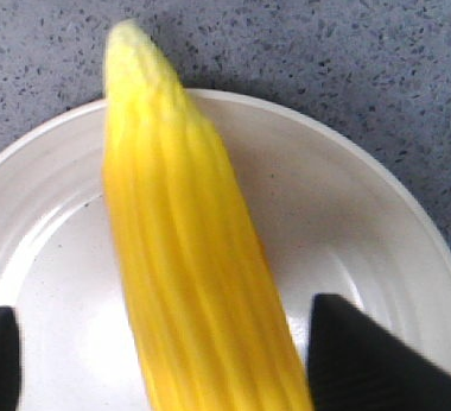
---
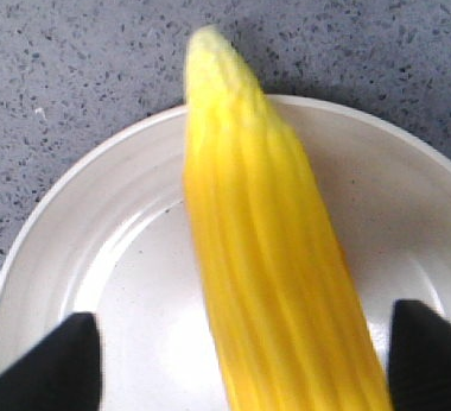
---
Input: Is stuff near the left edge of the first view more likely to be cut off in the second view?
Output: No.
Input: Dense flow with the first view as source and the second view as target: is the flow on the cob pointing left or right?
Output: Right.
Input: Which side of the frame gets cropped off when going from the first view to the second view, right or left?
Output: Right.
